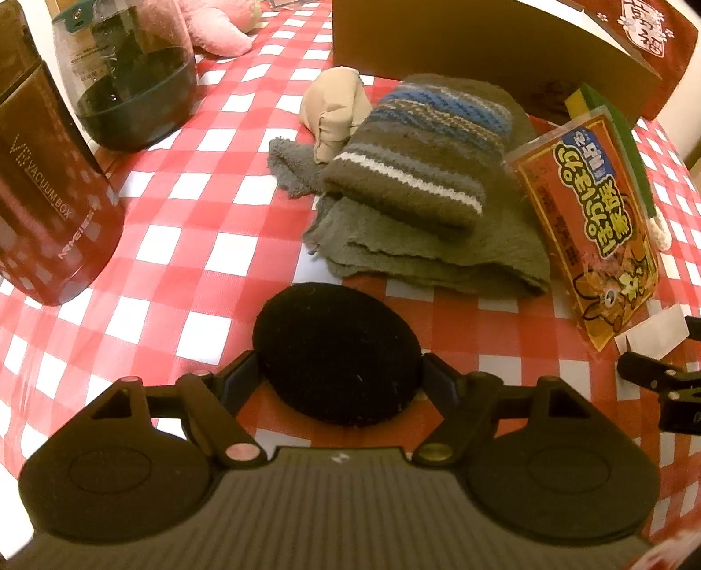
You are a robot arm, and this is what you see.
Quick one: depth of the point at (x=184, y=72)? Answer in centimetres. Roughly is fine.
22 cm
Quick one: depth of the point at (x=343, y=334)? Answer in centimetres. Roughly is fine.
14 cm
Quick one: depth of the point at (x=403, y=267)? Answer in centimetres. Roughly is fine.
17 cm
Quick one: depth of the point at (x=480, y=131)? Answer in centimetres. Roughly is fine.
17 cm
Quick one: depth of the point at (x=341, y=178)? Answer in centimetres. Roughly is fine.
17 cm
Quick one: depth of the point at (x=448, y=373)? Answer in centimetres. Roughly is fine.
12 cm
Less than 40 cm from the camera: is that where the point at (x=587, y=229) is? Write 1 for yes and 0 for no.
1
